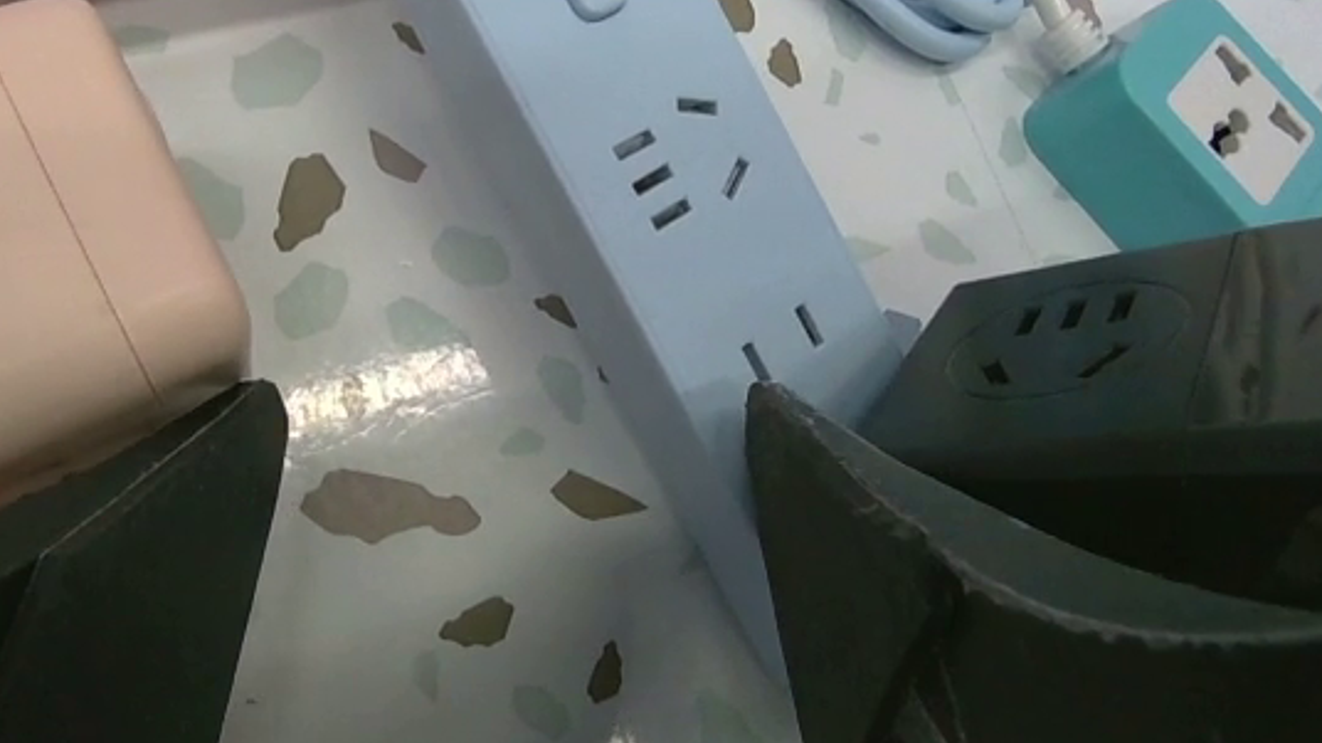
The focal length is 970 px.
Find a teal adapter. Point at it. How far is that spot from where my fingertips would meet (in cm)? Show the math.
Where the fingertips would meet: pixel (512, 406), depth ≈ 14.8 cm
Teal adapter: pixel (1182, 134), depth ≈ 21.9 cm
Ahead = object depth − fingertip depth = 21.9 − 14.8 = 7.1 cm
Right of the fingertips ≈ 15.0 cm
Down from the fingertips ≈ -5.0 cm
Total distance = √(ahead² + right² + down²) = √(7.1² + 15.0² + (-5.0)²) = 17.3 cm
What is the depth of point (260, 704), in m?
0.16
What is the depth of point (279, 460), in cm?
14.7
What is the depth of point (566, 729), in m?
0.17
